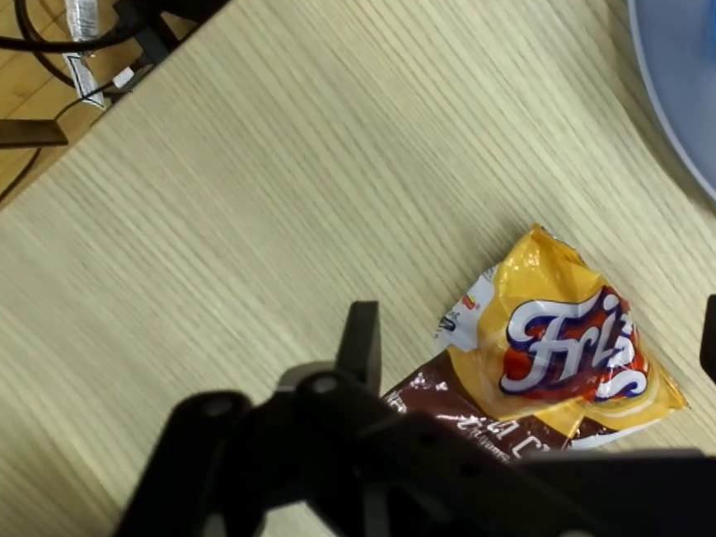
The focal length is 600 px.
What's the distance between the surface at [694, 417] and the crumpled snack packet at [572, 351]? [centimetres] 9.3 cm
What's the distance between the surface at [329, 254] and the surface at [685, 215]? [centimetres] 15.6 cm
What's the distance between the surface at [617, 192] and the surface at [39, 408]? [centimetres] 28.2 cm
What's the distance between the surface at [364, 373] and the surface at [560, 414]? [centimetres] 12.7 cm
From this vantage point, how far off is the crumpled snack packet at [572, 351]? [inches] 9.0 in
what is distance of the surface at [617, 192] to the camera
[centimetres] 24.8 cm
